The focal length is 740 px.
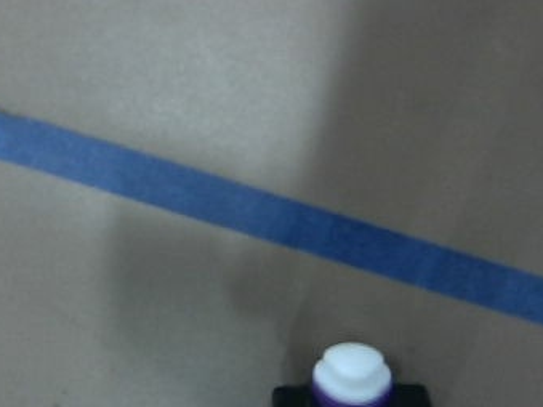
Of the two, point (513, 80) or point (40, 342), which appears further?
point (40, 342)

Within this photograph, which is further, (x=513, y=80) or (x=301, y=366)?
(x=301, y=366)

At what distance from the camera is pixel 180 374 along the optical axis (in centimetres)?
16.0

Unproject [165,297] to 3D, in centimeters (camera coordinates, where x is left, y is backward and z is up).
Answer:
(2.2, -15.4, -1.9)

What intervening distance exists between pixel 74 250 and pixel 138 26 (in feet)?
0.156

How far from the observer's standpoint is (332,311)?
0.153 meters

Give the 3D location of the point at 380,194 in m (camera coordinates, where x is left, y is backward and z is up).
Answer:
(-0.021, -0.144, 0.002)

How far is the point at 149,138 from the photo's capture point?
0.468ft

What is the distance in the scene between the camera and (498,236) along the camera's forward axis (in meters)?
0.146

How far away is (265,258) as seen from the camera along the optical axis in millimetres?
150

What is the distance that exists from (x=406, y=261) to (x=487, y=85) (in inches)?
1.50

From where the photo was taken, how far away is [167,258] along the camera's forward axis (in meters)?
0.151

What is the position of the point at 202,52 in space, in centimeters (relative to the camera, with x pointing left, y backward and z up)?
(1.3, -13.6, 2.8)

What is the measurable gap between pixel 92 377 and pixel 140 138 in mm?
55

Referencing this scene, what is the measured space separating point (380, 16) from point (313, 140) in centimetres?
2.6

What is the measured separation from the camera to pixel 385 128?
139 mm

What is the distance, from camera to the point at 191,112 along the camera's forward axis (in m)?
0.141

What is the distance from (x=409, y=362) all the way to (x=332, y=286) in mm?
24

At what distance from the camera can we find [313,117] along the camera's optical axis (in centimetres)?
13.9

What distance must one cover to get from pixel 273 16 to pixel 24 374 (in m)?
0.093
